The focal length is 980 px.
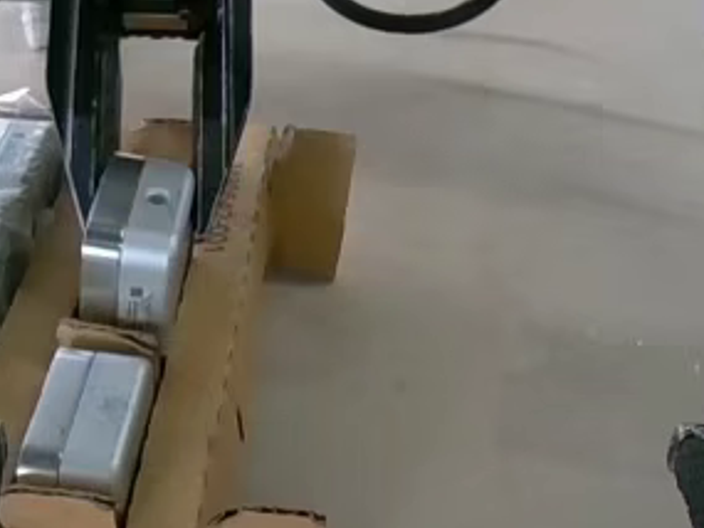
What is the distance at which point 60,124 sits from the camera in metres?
0.25

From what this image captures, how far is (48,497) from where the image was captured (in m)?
0.19

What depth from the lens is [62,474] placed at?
0.20 metres

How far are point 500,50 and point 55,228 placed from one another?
23.5 cm

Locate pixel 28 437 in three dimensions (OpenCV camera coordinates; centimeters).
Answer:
(-6.9, 3.7, 20.0)

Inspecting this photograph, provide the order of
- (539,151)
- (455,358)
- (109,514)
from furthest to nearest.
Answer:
(539,151) > (455,358) > (109,514)

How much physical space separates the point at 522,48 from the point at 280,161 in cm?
18.1

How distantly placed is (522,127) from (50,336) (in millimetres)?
220

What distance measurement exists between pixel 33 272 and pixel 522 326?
14.4cm

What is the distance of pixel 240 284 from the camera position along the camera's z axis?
0.26 m

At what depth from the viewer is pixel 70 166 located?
0.25 metres

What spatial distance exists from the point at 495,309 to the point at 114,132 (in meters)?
0.12

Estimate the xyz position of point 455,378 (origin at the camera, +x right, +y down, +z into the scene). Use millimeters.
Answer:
(29, 33, 279)

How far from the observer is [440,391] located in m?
0.28

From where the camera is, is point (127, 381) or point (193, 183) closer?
point (127, 381)

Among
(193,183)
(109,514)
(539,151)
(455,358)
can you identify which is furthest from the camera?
(539,151)

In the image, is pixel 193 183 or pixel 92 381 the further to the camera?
pixel 193 183

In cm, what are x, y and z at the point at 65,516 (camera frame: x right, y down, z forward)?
(-5.8, 5.2, 19.0)

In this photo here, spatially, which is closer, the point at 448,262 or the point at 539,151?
the point at 448,262

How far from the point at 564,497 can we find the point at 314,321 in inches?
3.53

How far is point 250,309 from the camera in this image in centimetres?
26.9

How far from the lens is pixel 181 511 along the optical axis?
200mm

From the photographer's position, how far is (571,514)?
24.3 cm
